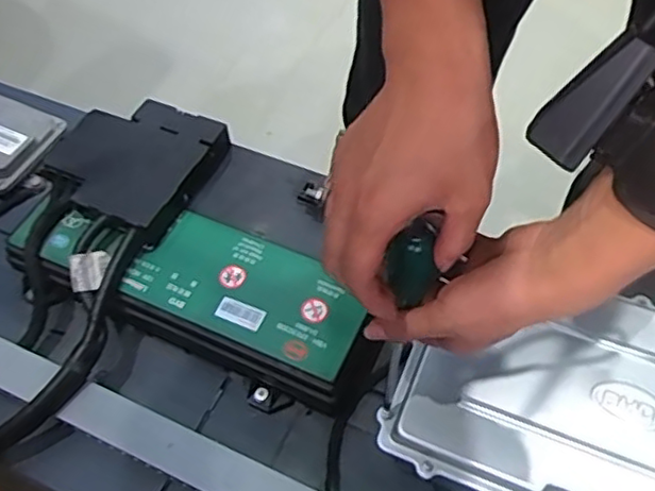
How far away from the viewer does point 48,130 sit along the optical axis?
2.454ft

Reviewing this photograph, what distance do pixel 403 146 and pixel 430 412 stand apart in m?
0.261

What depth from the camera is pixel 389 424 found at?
52.3 cm

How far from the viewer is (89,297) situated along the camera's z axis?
605 millimetres

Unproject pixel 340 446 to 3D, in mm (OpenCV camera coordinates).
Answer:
(12, 175, 584)

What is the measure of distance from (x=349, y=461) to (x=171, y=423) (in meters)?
0.155

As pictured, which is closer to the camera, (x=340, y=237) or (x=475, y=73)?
(x=475, y=73)

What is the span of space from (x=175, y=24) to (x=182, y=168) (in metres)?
1.334

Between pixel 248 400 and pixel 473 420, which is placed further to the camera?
pixel 248 400

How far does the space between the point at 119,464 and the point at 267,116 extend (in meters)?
0.769

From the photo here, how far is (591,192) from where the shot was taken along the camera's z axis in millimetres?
344

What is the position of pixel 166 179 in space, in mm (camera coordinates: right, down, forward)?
(-152, -63, 633)

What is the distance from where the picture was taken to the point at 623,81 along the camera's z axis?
0.310m

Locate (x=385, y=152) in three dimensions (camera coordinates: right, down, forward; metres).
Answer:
(0.029, -0.047, 0.337)

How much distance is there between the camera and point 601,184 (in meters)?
0.338

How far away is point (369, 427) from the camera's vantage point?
598mm

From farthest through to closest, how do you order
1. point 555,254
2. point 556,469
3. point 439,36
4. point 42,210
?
point 42,210, point 556,469, point 555,254, point 439,36

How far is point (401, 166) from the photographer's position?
0.332 metres

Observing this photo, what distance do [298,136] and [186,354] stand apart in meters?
0.647

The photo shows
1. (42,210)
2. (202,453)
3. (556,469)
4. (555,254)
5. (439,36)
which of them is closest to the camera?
(439,36)

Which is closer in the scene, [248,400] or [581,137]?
[581,137]

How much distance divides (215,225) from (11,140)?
0.886ft

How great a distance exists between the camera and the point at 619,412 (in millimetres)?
511
